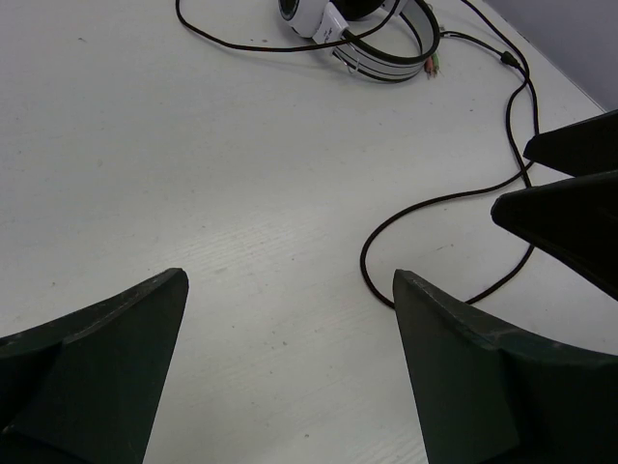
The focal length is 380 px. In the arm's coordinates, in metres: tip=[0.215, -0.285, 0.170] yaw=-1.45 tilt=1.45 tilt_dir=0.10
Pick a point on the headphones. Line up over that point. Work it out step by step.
Headphones: pixel (321, 19)
Spot straight below the gripper: (255, 368)
Error right in the image: about 0.042 m
Error up in the image: about 0.367 m
Image right, in the arm's axes = (cos(yaw), sin(yaw)) = (cos(-1.45), sin(-1.45)) = (0.121, -0.993)
Image up, in the arm's axes = (-sin(yaw), cos(yaw)) = (0.993, 0.121)
Move = error right * image right + error up * image up = 0.042 * (0.121, -0.993) + 0.367 * (0.993, 0.121) = (0.370, 0.003) m
Target = tip + move = (0.215, -0.285) + (0.370, 0.003) = (0.585, -0.282) m
Length of the move = sqrt(0.370^2 + 0.003^2) = 0.370 m
Lined up already (within 0.02 m)? 0.370 >= 0.02, so no
